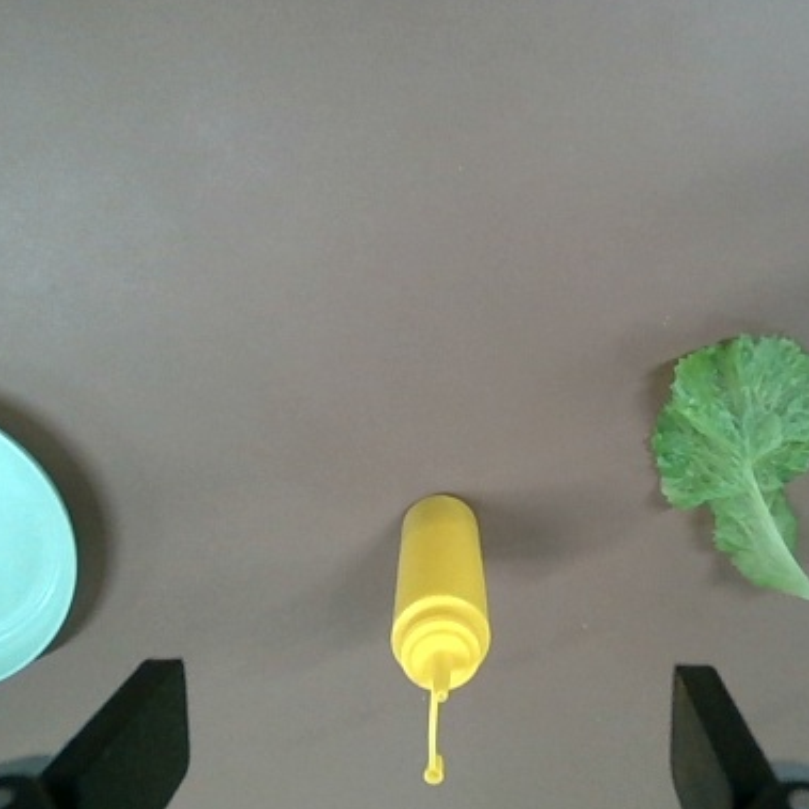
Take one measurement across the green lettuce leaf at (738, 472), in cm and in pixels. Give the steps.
Physical span ≈ 13.7 cm
Opposite edges: (728, 554), (755, 338)
Span in the image = sqrt((755 - 728)^2 + (554 - 338)^2) = 218 px
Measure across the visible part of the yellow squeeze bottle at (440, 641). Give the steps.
Physical span ≈ 16.3 cm
Opposite edges: (440, 496), (440, 782)
Span in the image = 782 - 496 = 286 px
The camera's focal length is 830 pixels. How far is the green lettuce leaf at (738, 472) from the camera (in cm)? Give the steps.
Distance from the camera = focal length * physical span / span in the image = 830 * 13.7 / 218 = 52.2 cm
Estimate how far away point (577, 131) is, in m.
0.470
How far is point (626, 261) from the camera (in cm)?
49.1
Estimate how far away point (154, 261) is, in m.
0.477
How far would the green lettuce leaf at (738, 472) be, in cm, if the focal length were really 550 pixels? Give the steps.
Distance from the camera = focal length * physical span / span in the image = 550 * 13.7 / 218 = 34.6 cm
